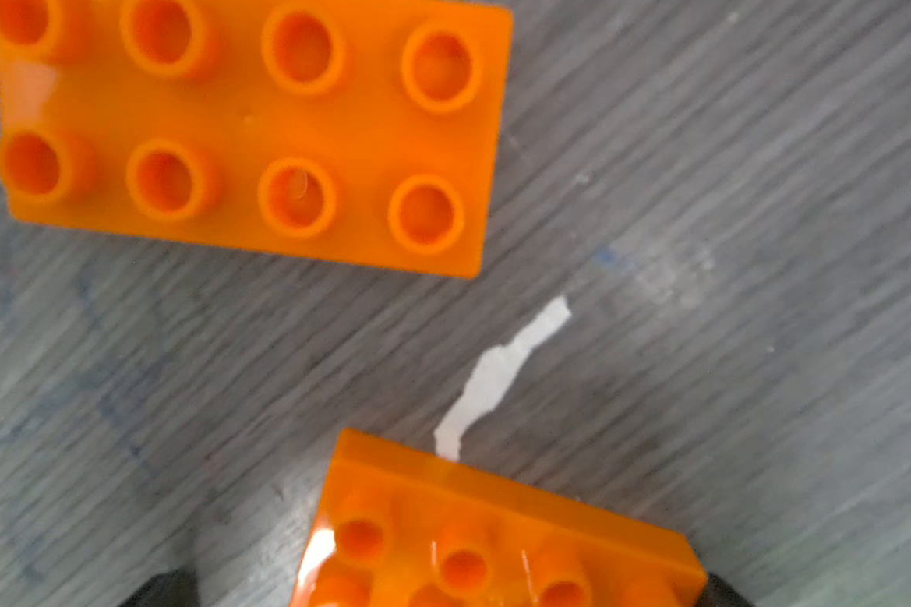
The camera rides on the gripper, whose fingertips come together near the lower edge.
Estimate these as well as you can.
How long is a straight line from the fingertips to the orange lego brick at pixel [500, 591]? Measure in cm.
I'd put it at 1.6 centimeters.
